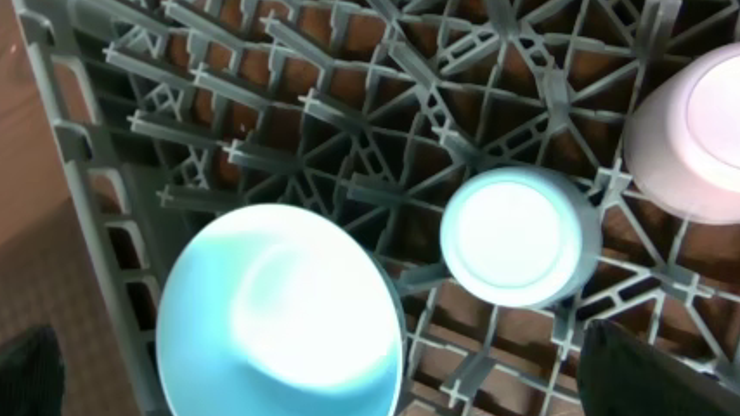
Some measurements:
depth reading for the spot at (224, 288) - 0.282 m
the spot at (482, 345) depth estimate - 0.333 m
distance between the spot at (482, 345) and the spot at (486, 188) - 0.128 m
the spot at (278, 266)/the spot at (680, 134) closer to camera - The spot at (680, 134)
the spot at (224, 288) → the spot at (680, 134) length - 0.211 m
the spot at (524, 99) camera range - 0.326 m
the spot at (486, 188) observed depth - 0.240 m
